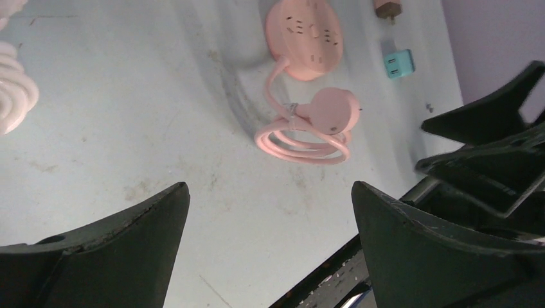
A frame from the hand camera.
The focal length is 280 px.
Any idea how wide the small teal adapter is?
[A] 115 mm
[B] 73 mm
[C] 46 mm
Answer:
C
Which has more distance from the camera: the pink plug or the small teal adapter?
[A] the small teal adapter
[B] the pink plug
Answer:
A
Please determine how far apart the pink plug at pixel column 331, row 111 and the round pink socket at pixel column 303, row 35 are.
[A] 147 mm
[B] 96 mm
[C] 344 mm
[D] 225 mm
Answer:
A
